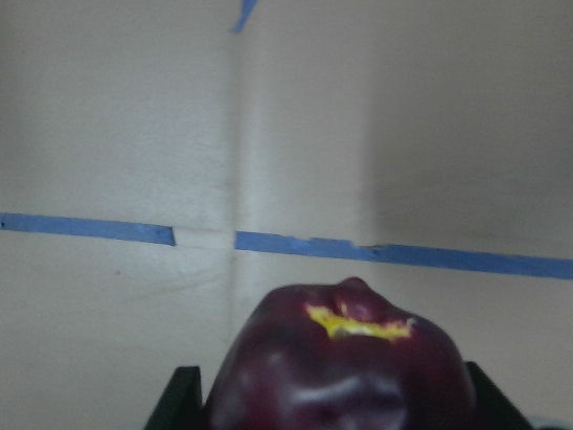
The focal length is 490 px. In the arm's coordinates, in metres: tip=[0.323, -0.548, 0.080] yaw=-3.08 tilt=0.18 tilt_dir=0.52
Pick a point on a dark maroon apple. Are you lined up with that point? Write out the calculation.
Dark maroon apple: at (333, 372)
Spot straight below the gripper: (323, 381)
Offset right in the picture ≈ 0.005 m
Offset up in the picture ≈ 0.015 m
Picture right, in the arm's axes = (cos(yaw), sin(yaw)) = (cos(-3.08), sin(-3.08)) = (-0.998, -0.062)
Picture up, in the arm's axes = (-sin(yaw), cos(yaw)) = (0.062, -0.998)
Move = offset right × picture right + offset up × picture up = 0.005 × (-0.998, -0.062) + 0.015 × (0.062, -0.998) = (-0.004, -0.015) m
New position = tip + move = (0.323, -0.548) + (-0.004, -0.015) = (0.319, -0.563) m
Distance to move = √((-0.004)² + (-0.015)²) = 0.016 m
Lined up (within 0.02 m)? 0.016 < 0.02, so yes
